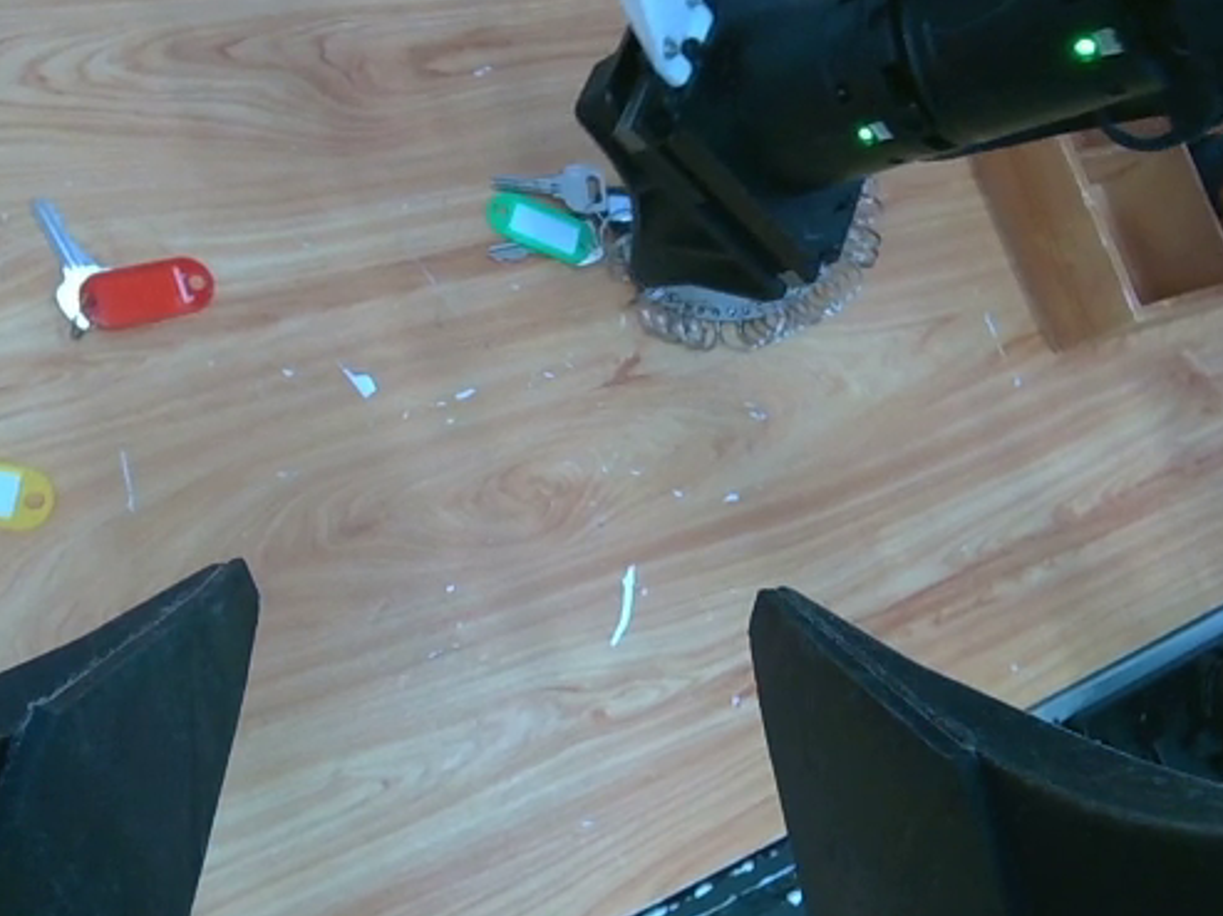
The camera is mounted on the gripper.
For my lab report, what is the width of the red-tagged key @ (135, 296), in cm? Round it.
about 2 cm
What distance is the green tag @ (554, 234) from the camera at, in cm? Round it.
about 42 cm
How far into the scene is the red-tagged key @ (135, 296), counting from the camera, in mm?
about 353 mm
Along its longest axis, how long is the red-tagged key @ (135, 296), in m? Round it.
about 0.05 m
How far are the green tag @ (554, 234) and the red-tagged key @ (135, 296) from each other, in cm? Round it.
about 17 cm
